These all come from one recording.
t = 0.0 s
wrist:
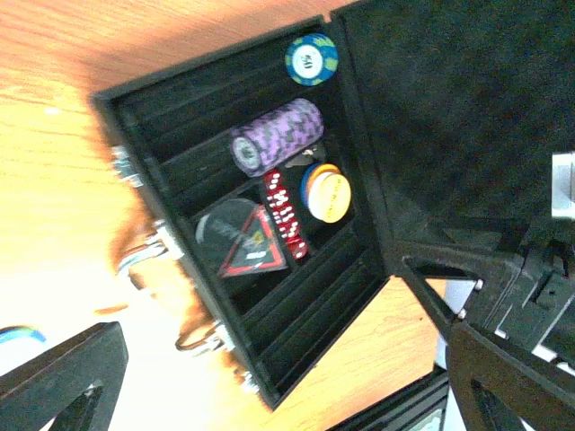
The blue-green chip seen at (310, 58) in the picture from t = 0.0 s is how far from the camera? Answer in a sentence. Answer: From the look of it, the blue-green chip seen at (310, 58) in the picture from t = 0.0 s is 29.8 centimeters from the camera.
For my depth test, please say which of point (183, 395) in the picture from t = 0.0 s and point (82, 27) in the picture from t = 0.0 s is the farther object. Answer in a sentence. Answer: Checking point (183, 395) in the picture from t = 0.0 s against point (82, 27) in the picture from t = 0.0 s, the farther from the camera turns out to be point (183, 395) in the picture from t = 0.0 s.
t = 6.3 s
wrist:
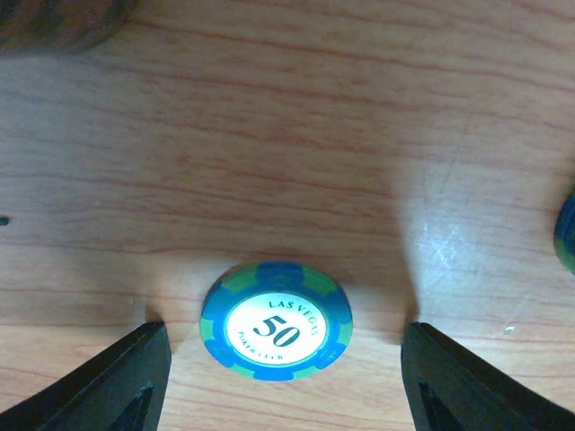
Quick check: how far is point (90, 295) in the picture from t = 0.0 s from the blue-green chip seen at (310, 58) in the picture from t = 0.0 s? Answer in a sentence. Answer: The distance from point (90, 295) in the picture from t = 0.0 s to the blue-green chip seen at (310, 58) in the picture from t = 0.0 s is 25.1 centimeters.
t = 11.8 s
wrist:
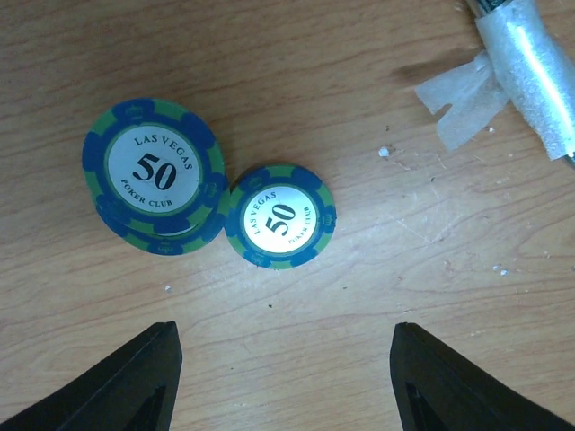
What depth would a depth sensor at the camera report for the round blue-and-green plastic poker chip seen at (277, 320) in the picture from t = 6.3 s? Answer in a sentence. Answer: The distance between the lens and the round blue-and-green plastic poker chip seen at (277, 320) in the picture from t = 6.3 s is 8.8 centimeters.
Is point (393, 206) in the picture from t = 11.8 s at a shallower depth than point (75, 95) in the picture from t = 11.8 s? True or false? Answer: False.
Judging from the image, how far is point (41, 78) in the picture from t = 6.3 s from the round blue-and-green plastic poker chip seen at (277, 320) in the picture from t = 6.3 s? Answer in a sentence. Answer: A straight line from point (41, 78) in the picture from t = 6.3 s to the round blue-and-green plastic poker chip seen at (277, 320) in the picture from t = 6.3 s would be 7.1 centimeters long.
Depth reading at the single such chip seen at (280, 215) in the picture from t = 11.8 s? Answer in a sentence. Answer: Measured from the camera, the single such chip seen at (280, 215) in the picture from t = 11.8 s is 12.4 centimeters away.
